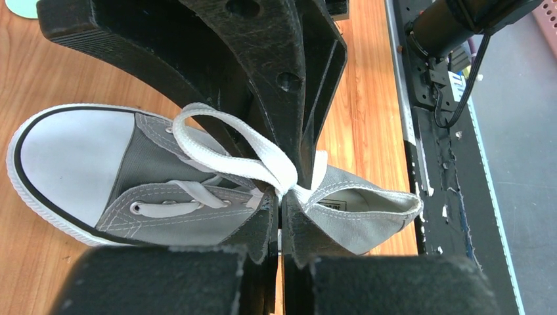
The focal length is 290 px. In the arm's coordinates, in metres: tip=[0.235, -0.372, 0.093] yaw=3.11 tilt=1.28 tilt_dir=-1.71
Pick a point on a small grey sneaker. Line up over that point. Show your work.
Small grey sneaker: pixel (128, 183)
Where the gripper would land: (280, 193)
Offset right in the picture ≈ -0.079 m
Offset up in the picture ≈ 0.007 m
Picture right, in the arm's axes = (cos(yaw), sin(yaw)) = (cos(3.11), sin(3.11)) = (-1.000, 0.032)
Picture up, in the arm's axes = (-sin(yaw), cos(yaw)) = (-0.032, -1.000)
Move = offset right · picture right + offset up · picture up = -0.079 · (-1.000, 0.032) + 0.007 · (-0.032, -1.000) = (0.079, -0.010) m
Goal = tip + move = (0.235, -0.372) + (0.079, -0.010) = (0.314, -0.382) m
Distance to move = √(0.079² + (-0.010)²) = 0.080 m
Lined up before the move (within 0.02 m)? 0.080 ≥ 0.02, so no
